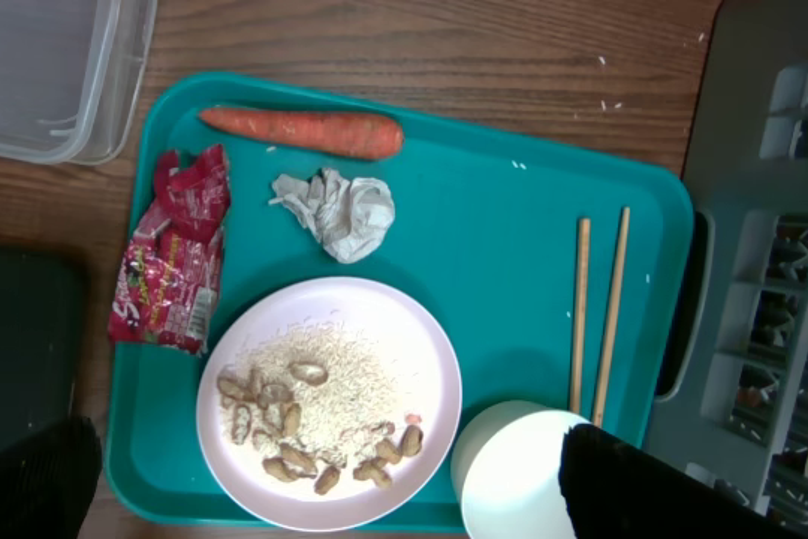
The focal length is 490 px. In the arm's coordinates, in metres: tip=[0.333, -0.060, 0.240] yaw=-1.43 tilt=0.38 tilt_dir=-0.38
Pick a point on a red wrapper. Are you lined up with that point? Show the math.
Red wrapper: pixel (169, 274)
Going straight down, the gripper lands at: (259, 275)
Offset right in the picture ≈ -0.056 m
Offset up in the picture ≈ 0.004 m
Picture right, in the arm's axes = (cos(yaw), sin(yaw)) = (cos(-1.43), sin(-1.43)) = (0.140, -0.990)
Picture up, in the arm's axes = (-sin(yaw), cos(yaw)) = (0.990, 0.140)
Move = offset right * picture right + offset up * picture up = -0.056 * (0.140, -0.990) + 0.004 * (0.990, 0.140) = (-0.004, 0.056) m
Target = tip + move = (0.333, -0.060) + (-0.004, 0.056) = (0.329, -0.004) m
Length of the move = sqrt((-0.004)^2 + 0.056^2) = 0.056 m
Lined up (within 0.02 m)? 0.056 >= 0.02, so no
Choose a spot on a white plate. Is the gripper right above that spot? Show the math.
White plate: pixel (358, 304)
Going straight down, the gripper lands at: (259, 275)
Offset right in the picture ≈ 0.068 m
Offset up in the picture ≈ -0.021 m
Picture right, in the arm's axes = (cos(yaw), sin(yaw)) = (cos(-1.43), sin(-1.43)) = (0.140, -0.990)
Picture up, in the arm's axes = (-sin(yaw), cos(yaw)) = (0.990, 0.140)
Move = offset right * picture right + offset up * picture up = 0.068 * (0.140, -0.990) + (-0.021) * (0.990, 0.140) = (-0.011, -0.070) m
Target = tip + move = (0.333, -0.060) + (-0.011, -0.070) = (0.322, -0.130) m
Length of the move = sqrt((-0.011)^2 + (-0.070)^2) = 0.071 m
Lined up (within 0.02 m)? 0.071 >= 0.02, so no
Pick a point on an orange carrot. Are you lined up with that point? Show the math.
Orange carrot: pixel (362, 135)
Going straight down, the gripper lands at: (259, 275)
Offset right in the picture ≈ 0.063 m
Offset up in the picture ≈ 0.091 m
Picture right, in the arm's axes = (cos(yaw), sin(yaw)) = (cos(-1.43), sin(-1.43)) = (0.140, -0.990)
Picture up, in the arm's axes = (-sin(yaw), cos(yaw)) = (0.990, 0.140)
Move = offset right * picture right + offset up * picture up = 0.063 * (0.140, -0.990) + 0.091 * (0.990, 0.140) = (0.099, -0.050) m
Target = tip + move = (0.333, -0.060) + (0.099, -0.050) = (0.432, -0.110) m
Length of the move = sqrt(0.099^2 + (-0.050)^2) = 0.111 m
Lined up (within 0.02 m)? 0.111 >= 0.02, so no
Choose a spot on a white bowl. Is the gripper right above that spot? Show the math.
White bowl: pixel (505, 461)
Going straight down, the gripper lands at: (259, 275)
Offset right in the picture ≈ 0.192 m
Offset up in the picture ≈ -0.154 m
Picture right, in the arm's axes = (cos(yaw), sin(yaw)) = (cos(-1.43), sin(-1.43)) = (0.140, -0.990)
Picture up, in the arm's axes = (-sin(yaw), cos(yaw)) = (0.990, 0.140)
Move = offset right * picture right + offset up * picture up = 0.192 * (0.140, -0.990) + (-0.154) * (0.990, 0.140) = (-0.126, -0.212) m
Target = tip + move = (0.333, -0.060) + (-0.126, -0.212) = (0.207, -0.272) m
Length of the move = sqrt((-0.126)^2 + (-0.212)^2) = 0.247 m
Lined up (within 0.02 m)? 0.247 >= 0.02, so no
